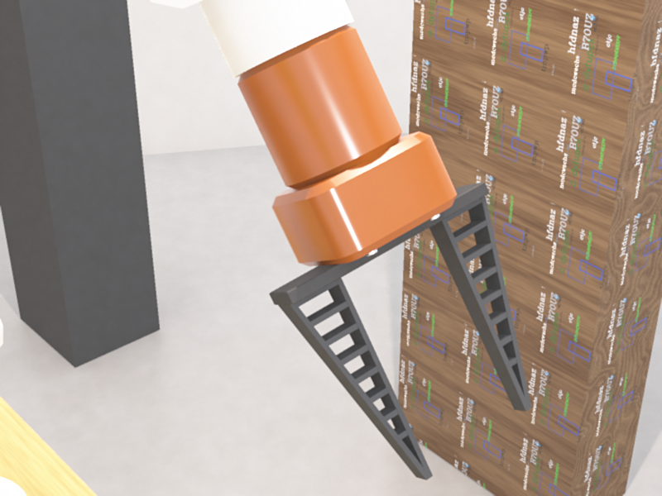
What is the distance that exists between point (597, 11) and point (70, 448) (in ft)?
4.438

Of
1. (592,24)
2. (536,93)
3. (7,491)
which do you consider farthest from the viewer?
(536,93)

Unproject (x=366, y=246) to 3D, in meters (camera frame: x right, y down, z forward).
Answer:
(0.015, -0.001, 0.436)

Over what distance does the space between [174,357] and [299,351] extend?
11.27 inches

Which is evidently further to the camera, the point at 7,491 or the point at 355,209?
the point at 7,491

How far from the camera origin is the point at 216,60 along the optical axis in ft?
10.698

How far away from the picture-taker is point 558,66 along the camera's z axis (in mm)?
1592

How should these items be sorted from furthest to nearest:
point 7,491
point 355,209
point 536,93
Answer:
point 536,93 → point 7,491 → point 355,209

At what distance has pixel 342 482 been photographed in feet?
6.893

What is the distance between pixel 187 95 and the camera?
3.299m

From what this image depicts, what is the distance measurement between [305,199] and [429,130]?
1438 millimetres

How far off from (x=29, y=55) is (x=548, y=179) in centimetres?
101.6

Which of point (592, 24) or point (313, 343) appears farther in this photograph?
point (592, 24)

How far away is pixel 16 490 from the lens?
2.734 ft

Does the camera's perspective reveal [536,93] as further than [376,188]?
Yes

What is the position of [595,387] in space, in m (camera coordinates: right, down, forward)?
(0.444, 0.234, 1.800)

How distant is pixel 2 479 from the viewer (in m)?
0.844

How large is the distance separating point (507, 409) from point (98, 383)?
0.934 m

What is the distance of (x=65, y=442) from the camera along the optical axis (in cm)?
220.2

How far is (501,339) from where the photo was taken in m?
0.491

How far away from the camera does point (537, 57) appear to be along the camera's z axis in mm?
1616

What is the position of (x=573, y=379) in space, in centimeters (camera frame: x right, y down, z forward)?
(40.6, 22.1, 179.2)

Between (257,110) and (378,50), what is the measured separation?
2.958 metres
